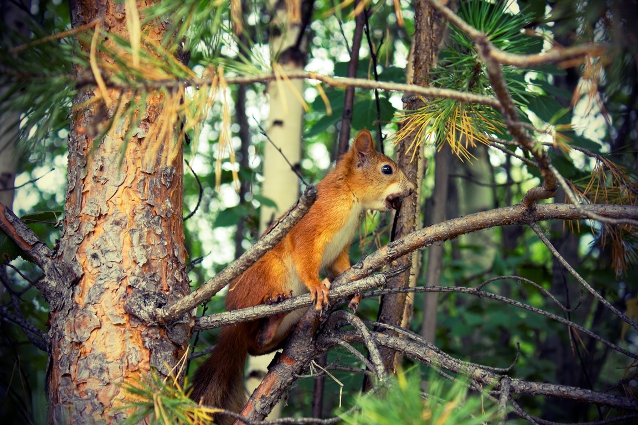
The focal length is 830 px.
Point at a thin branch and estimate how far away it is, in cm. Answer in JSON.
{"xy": [306, 75], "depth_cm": 50.7}
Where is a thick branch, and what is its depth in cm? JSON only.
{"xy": [417, 242], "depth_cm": 62.2}
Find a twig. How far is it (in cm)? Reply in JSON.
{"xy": [287, 303], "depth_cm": 63.4}
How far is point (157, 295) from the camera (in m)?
0.627
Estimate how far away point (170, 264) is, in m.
0.646
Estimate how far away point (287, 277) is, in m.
0.805
